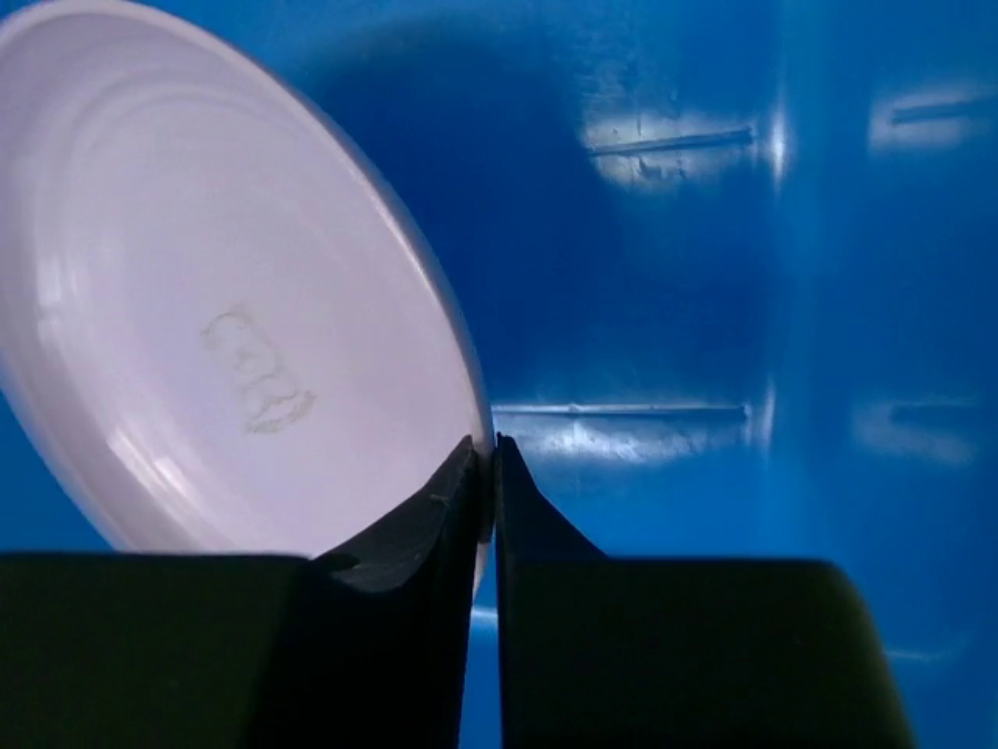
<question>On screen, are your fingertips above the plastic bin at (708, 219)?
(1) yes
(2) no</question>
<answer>2</answer>
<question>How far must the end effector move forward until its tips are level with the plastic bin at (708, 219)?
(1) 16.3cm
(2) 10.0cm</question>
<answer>2</answer>
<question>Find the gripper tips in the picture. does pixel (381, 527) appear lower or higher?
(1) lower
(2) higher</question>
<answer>1</answer>
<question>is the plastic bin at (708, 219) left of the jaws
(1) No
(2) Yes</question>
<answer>1</answer>
